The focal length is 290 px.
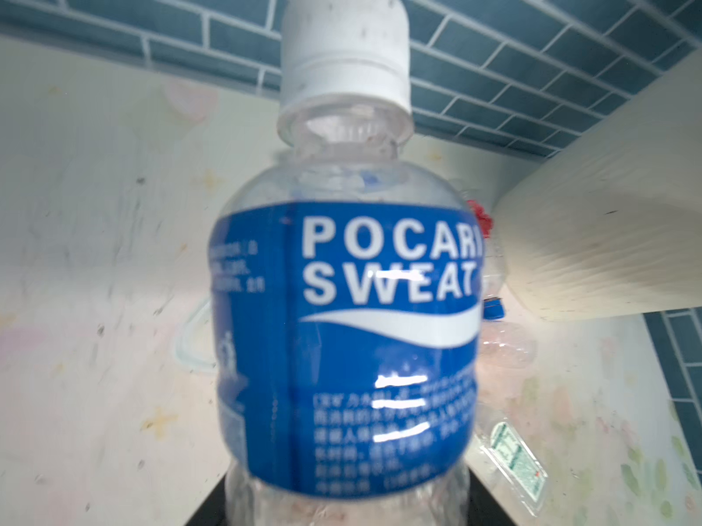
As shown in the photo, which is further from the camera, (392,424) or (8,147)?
(8,147)

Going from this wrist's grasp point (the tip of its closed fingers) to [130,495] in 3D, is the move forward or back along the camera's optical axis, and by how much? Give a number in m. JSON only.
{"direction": "forward", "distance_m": 0.121}

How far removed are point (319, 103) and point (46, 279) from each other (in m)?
0.290

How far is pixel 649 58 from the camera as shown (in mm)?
456

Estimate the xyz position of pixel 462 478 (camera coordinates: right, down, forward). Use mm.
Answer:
(27, 50, 69)

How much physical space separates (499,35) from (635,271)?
0.304m

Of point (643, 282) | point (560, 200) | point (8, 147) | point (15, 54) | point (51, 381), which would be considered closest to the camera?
point (51, 381)

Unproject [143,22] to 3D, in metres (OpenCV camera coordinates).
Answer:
(-0.212, -0.228, 0.318)

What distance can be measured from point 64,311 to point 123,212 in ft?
0.301

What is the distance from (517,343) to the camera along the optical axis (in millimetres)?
425

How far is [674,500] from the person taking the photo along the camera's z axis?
469 millimetres

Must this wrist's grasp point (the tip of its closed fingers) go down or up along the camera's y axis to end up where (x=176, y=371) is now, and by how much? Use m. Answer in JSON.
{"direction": "down", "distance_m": 0.030}

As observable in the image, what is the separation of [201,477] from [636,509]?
0.618 metres

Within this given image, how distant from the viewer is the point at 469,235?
0.239 ft

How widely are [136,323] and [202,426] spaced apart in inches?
3.97

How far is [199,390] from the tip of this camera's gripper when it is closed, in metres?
0.213

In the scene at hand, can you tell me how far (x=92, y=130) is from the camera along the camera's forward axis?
0.285 metres

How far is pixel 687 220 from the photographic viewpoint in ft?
0.915

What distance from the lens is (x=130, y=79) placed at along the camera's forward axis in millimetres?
316

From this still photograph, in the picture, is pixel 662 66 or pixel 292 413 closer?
pixel 292 413

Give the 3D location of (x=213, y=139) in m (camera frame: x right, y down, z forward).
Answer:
(-0.152, -0.125, 0.332)

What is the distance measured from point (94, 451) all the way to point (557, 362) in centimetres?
56.5

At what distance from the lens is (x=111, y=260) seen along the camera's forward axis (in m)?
0.256

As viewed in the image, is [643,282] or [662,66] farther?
[662,66]

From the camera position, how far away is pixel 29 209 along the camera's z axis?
245 millimetres

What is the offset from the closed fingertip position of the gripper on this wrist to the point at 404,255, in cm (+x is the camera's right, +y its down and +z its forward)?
(1.3, -5.9, -2.8)

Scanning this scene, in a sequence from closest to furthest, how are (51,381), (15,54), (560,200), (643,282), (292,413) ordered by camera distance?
(292,413), (51,381), (15,54), (643,282), (560,200)
